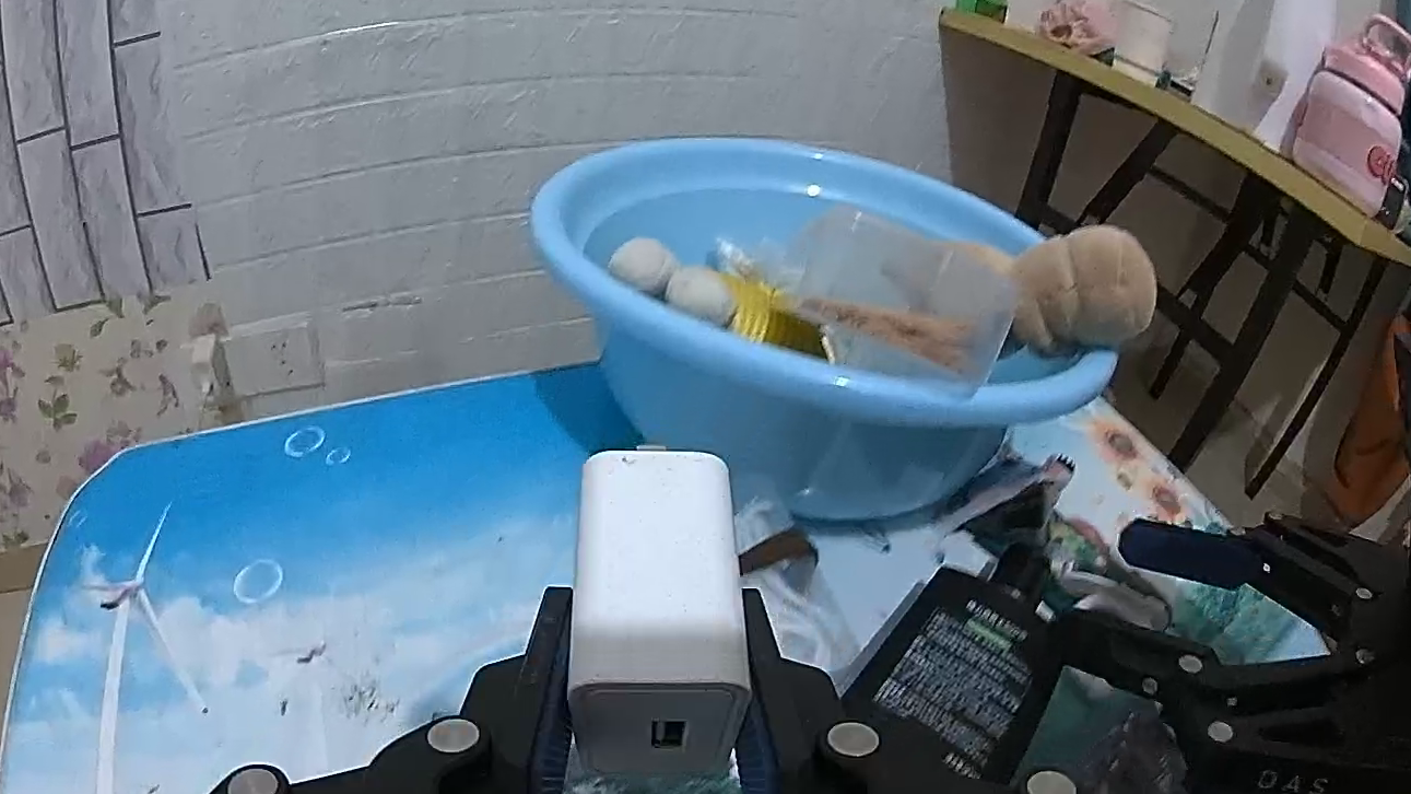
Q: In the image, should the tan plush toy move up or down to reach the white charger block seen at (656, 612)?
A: down
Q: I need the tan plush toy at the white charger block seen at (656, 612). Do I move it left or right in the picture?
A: left
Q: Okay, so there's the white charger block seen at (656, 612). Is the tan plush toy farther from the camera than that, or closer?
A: farther
